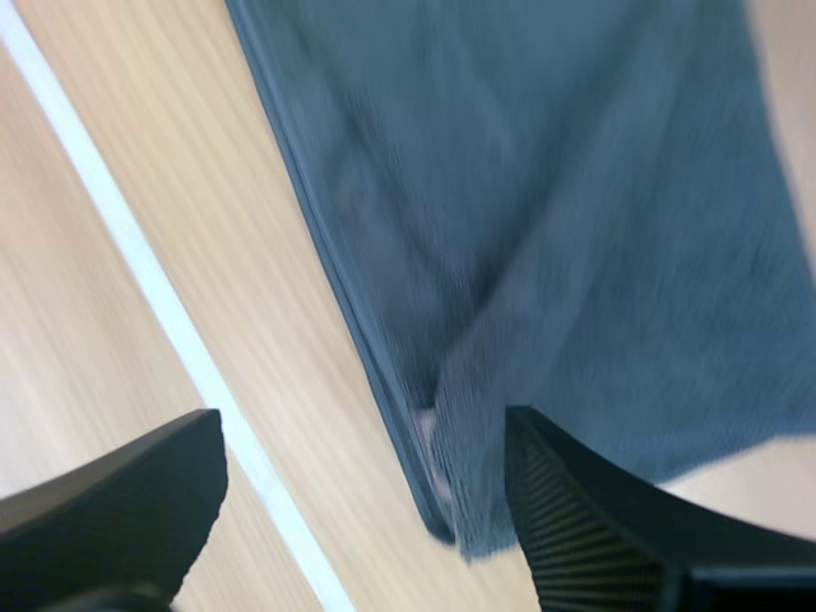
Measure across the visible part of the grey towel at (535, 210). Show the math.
Physical span ≈ 16.4 cm
Edge pixels: (333, 286), (766, 125)
Apparent span = √((766 - 333)² + (286 - 125)²) = 462 px
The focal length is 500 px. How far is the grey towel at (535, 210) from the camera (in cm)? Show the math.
Distance from the camera = focal length · physical span / apparent span = 500 · 16.4 / 462 = 17.7 cm
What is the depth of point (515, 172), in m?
0.170
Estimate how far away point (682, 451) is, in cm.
18.6
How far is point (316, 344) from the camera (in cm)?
17.0
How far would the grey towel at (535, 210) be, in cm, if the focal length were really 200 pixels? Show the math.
Distance from the camera = focal length · physical span / apparent span = 200 · 16.4 / 462 = 7.1 cm
